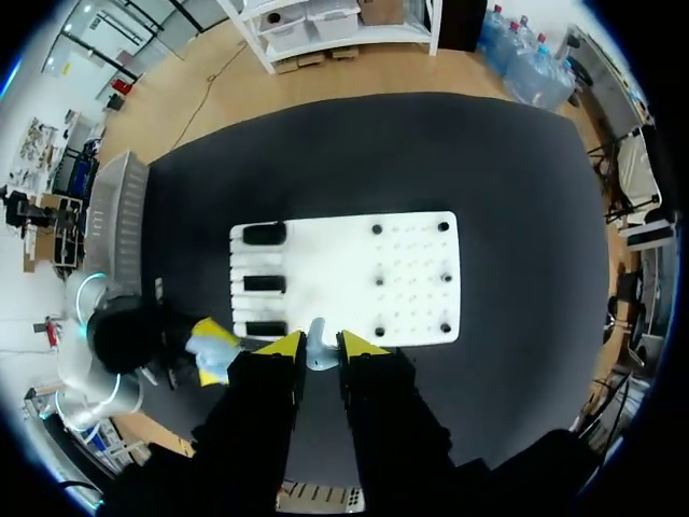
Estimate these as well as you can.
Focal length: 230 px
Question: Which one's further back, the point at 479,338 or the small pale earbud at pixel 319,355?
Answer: point at 479,338

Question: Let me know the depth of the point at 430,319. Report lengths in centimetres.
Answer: 24.0

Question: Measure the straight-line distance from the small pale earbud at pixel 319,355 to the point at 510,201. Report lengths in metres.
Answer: 0.305

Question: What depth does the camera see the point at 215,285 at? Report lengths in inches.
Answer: 12.1

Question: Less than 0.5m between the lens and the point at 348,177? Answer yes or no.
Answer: Yes.

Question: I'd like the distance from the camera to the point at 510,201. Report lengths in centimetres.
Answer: 23.1

